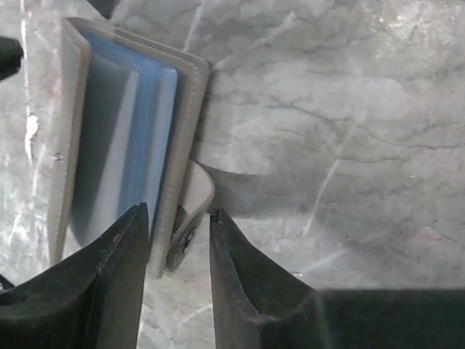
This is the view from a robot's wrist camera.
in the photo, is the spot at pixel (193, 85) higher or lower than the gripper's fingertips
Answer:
Higher
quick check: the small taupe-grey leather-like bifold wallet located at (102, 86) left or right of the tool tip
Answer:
left
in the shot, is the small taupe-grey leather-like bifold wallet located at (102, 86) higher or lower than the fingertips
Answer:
Higher
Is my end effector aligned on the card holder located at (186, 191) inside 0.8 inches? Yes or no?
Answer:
No
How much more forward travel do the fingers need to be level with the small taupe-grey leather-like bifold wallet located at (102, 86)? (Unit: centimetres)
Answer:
6.8
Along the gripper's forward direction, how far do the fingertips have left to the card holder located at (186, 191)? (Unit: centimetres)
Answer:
3.2
